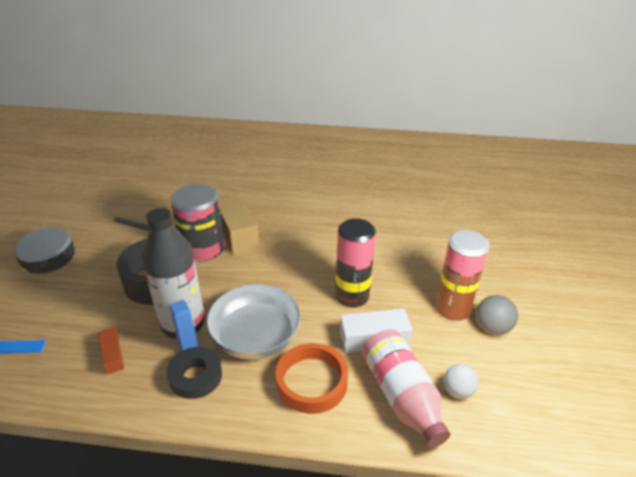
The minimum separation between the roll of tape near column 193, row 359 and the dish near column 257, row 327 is 8 mm.
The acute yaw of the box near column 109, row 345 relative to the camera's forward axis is 24°.
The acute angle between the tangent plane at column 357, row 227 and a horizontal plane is 0°.
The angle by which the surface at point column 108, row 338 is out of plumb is 89°.
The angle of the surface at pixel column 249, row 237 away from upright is 0°.
